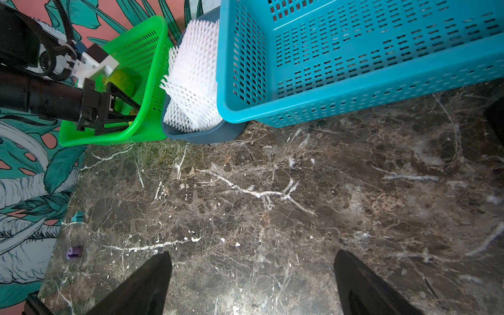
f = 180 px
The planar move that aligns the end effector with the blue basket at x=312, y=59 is 10.0cm to the right and 9.8cm up.
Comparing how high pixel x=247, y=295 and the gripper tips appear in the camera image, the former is lower.
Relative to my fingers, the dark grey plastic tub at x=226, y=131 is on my left.
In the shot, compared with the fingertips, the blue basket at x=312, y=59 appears higher.
